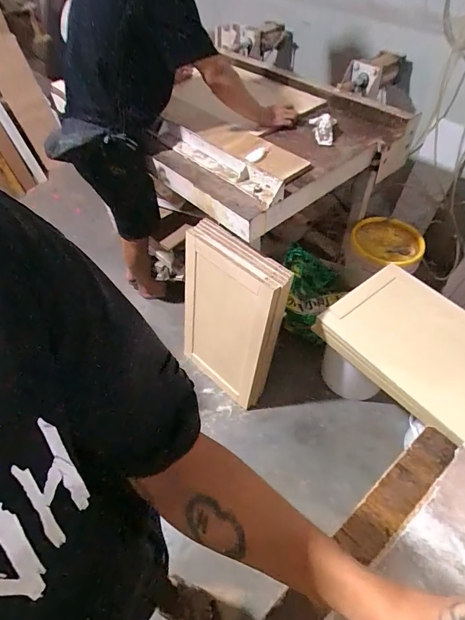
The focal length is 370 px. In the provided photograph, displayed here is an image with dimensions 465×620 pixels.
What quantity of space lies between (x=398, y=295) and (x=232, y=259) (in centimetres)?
57.6

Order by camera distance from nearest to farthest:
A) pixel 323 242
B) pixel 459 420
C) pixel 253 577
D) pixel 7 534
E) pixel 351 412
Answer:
pixel 7 534 < pixel 459 420 < pixel 253 577 < pixel 351 412 < pixel 323 242

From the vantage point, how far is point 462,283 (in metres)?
1.559

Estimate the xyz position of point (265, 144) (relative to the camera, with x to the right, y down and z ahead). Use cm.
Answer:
(10.7, -53.0, 120.0)

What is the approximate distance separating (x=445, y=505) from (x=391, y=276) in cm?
90.5

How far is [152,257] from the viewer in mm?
1899

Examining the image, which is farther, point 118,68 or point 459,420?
point 118,68

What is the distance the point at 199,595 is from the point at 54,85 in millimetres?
1905

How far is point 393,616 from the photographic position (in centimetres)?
25.3

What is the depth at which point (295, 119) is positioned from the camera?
126.5 centimetres

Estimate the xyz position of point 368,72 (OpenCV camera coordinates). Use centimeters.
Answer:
(49.6, -86.2, 135.9)

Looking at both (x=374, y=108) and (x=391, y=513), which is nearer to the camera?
(x=391, y=513)

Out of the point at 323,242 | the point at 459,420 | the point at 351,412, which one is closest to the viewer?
the point at 459,420

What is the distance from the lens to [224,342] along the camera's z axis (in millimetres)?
1417

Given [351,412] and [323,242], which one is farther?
[323,242]

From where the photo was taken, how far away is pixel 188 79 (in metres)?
1.361

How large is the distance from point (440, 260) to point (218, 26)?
156.0 centimetres

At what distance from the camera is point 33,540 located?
0.779 feet

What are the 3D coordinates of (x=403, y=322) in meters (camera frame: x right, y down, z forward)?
(0.542, 0.040, 1.184)

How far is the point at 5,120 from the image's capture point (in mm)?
2226

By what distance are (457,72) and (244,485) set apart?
5.666ft

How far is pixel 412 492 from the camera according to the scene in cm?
54.8

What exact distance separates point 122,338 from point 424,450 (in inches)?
20.31
